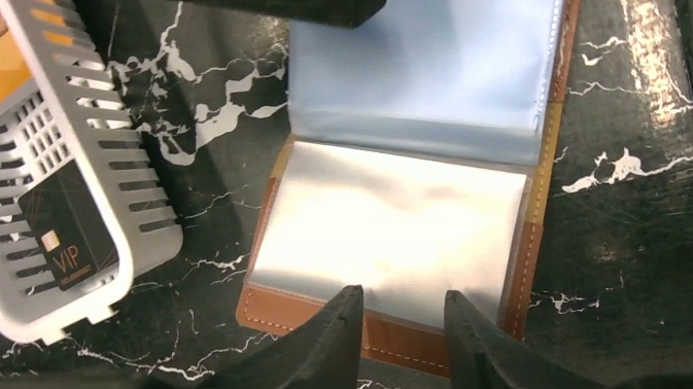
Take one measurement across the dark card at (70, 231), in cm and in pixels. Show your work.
True size ≈ 5.4 cm
Edges: (44, 180), (93, 274)
Size in pixels = √((93 - 44)² + (274 - 180)²) = 106 px
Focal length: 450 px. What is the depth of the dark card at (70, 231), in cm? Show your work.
Distance = focal length × true size / size in pixels = 450 × 5.4 / 106 = 22.9 cm
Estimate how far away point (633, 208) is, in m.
0.154
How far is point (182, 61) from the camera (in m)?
0.196
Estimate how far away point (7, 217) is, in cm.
22.9
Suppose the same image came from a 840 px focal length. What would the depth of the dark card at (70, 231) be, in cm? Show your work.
Distance = focal length × true size / size in pixels = 840 × 5.4 / 106 = 42.8 cm
